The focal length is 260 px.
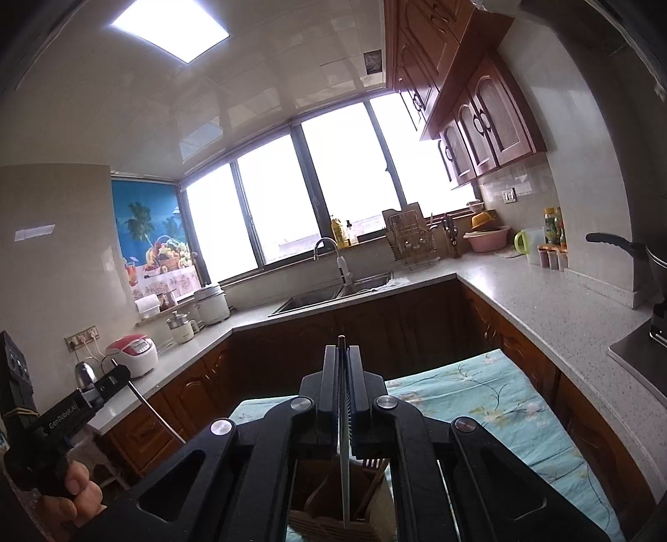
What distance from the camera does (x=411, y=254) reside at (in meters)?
1.630

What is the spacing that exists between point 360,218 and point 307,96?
1.096 meters

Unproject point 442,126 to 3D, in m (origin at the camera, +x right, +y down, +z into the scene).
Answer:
(0.648, -1.002, 1.292)

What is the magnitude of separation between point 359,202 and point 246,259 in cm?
113.7

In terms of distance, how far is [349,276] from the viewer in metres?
1.773

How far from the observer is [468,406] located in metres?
0.432

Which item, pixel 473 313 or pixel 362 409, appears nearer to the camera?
pixel 362 409

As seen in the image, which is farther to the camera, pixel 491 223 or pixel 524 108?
pixel 491 223

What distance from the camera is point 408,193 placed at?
6.220ft

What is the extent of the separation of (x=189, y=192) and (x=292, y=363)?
200.8 centimetres

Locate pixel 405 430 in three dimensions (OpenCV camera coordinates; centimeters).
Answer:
(1.9, 4.2, 6.4)

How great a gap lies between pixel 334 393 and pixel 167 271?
2.329m

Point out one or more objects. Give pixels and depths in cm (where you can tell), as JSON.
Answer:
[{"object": "sink", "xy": [333, 294]}, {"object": "similar thin utensil", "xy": [344, 466]}, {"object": "pan handle", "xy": [612, 241]}, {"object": "fork", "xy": [372, 464], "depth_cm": 23.1}, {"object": "dish rack", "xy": [410, 241], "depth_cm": 161.4}, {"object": "teal floral cloth", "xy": [492, 400], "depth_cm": 41.3}]

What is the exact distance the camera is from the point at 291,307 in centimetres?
171.5

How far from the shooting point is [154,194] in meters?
1.794

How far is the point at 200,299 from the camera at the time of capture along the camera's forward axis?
72.18 inches

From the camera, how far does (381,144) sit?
1.830 metres

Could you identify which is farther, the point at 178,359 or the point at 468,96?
the point at 178,359
